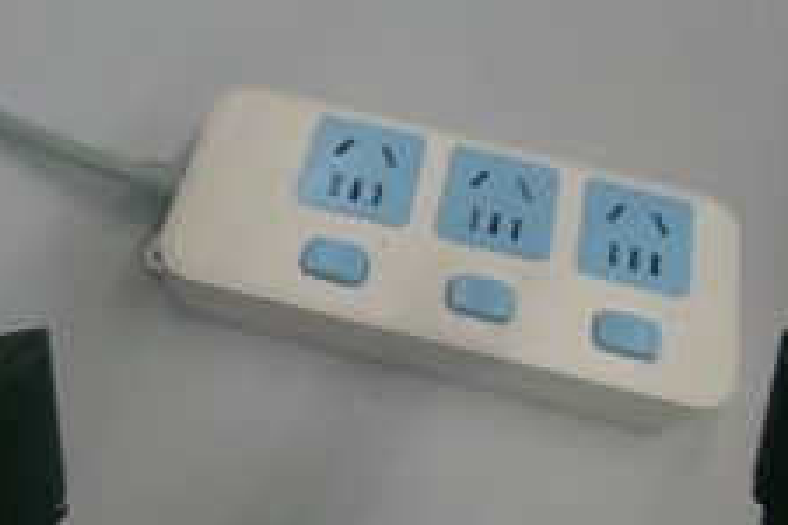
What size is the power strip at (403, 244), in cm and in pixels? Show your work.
Actual span ≈ 16.5 cm
Opposite edges: (182, 189), (736, 327)
Span in the image = √((736 - 182)² + (327 - 189)²) = 571 px
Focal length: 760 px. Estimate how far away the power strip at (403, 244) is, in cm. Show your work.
Distance = focal length × actual span / span in the image = 760 × 16.5 / 571 = 22.0 cm
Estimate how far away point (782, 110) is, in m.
0.285
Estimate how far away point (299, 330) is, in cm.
22.8
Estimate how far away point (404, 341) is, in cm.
21.6
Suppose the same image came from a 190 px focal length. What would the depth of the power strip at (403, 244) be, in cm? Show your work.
Distance = focal length × actual span / span in the image = 190 × 16.5 / 571 = 5.5 cm
